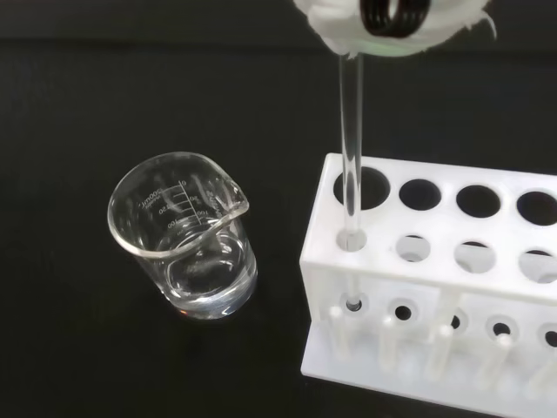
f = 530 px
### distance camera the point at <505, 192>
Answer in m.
It's 0.272 m away.

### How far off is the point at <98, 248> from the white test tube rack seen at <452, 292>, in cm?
That's roughly 25.5 cm.

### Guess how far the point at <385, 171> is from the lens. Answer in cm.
The camera is 29.1 cm from the point at <385, 171>.

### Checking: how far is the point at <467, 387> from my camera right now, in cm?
The depth is 30.5 cm.

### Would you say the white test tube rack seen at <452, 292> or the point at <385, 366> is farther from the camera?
The point at <385, 366> lies farther out.

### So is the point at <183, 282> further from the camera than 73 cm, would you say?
no

